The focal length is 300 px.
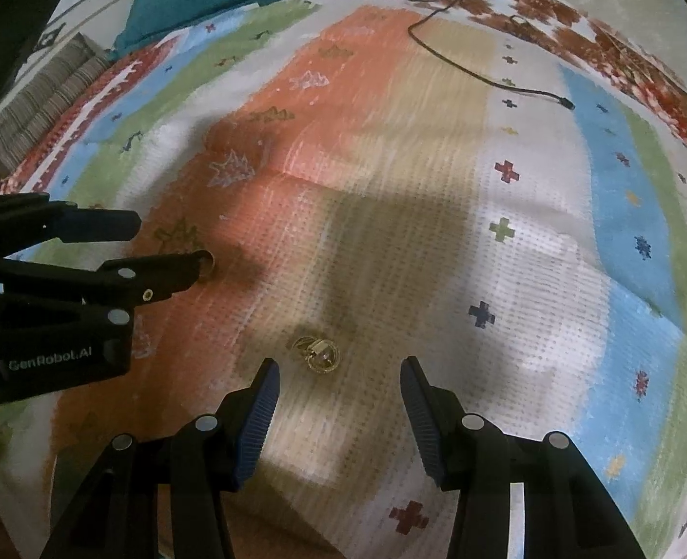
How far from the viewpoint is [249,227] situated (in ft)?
0.587

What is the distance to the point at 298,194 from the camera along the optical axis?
18.6 cm

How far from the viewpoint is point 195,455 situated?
6.0 cm

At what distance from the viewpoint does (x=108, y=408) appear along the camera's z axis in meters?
0.132

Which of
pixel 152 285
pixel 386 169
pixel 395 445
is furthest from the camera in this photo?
pixel 386 169

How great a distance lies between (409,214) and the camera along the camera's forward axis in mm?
174

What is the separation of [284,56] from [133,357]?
1.072 feet

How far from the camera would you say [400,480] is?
120 mm

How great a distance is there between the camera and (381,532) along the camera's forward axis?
10.9 centimetres

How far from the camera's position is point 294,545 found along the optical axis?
108mm

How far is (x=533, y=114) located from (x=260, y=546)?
1.277 feet

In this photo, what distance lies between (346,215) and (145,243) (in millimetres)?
140

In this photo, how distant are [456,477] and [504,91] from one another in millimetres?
323

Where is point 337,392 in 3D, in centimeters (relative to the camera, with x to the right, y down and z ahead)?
(-0.3, 5.5, 14.0)

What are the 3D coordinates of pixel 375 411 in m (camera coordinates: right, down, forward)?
(0.016, 0.064, 0.135)

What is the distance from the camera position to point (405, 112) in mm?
213

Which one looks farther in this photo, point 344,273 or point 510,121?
point 510,121

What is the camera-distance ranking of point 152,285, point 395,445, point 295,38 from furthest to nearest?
point 295,38
point 395,445
point 152,285

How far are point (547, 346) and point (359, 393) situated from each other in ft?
0.353

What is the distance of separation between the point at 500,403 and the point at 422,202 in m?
0.124

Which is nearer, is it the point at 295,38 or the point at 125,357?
the point at 125,357

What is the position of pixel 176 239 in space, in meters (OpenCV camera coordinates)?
(-0.111, -0.028, 0.177)
